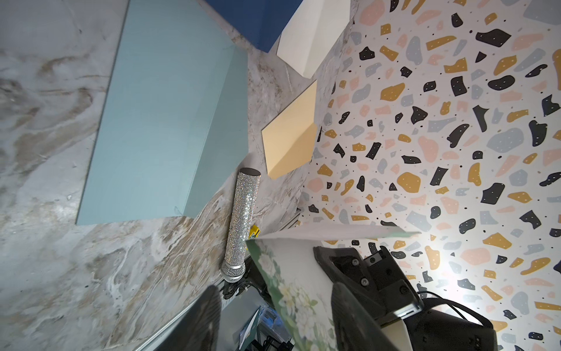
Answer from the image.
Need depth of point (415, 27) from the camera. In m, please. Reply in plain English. In camera coordinates, point (415, 27) has a depth of 0.503 meters.
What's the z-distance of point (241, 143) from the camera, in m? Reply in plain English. The image puts point (241, 143) at a depth of 0.321 meters.
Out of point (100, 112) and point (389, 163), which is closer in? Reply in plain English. Checking point (100, 112) against point (389, 163), the one with less depth is point (100, 112).
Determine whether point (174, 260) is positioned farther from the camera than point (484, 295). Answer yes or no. no
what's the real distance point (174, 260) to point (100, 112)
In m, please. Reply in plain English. Point (100, 112) lies at a distance from point (174, 260) of about 0.214 meters.
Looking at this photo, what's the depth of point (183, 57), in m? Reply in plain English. The camera sees point (183, 57) at a depth of 0.196 meters.
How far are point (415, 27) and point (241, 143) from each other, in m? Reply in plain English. distance from point (415, 27) to point (241, 143) is roughly 0.549 meters
